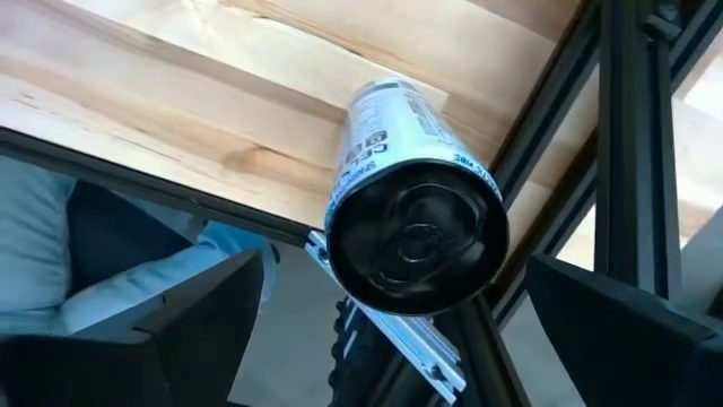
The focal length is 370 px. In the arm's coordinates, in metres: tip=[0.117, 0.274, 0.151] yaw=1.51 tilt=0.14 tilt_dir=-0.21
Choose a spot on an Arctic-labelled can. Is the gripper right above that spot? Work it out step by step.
Arctic-labelled can: pixel (415, 222)
Where the gripper would land: (401, 251)
Gap right in the picture: about 0.004 m
Gap up in the picture: about 0.009 m
Picture right, in the arm's axes = (cos(yaw), sin(yaw)) = (cos(1.51), sin(1.51)) = (0.061, 0.998)
Picture up, in the arm's axes = (-sin(yaw), cos(yaw)) = (-0.998, 0.061)
Move = gap right * picture right + gap up * picture up = 0.004 * (0.061, 0.998) + 0.009 * (-0.998, 0.061) = (-0.009, 0.005) m
New position = tip + move = (0.117, 0.274) + (-0.009, 0.005) = (0.108, 0.279) m
Length of the move = sqrt((-0.009)^2 + 0.005^2) = 0.010 m
Lined up (within 0.02 m)? 0.010 < 0.02, so yes
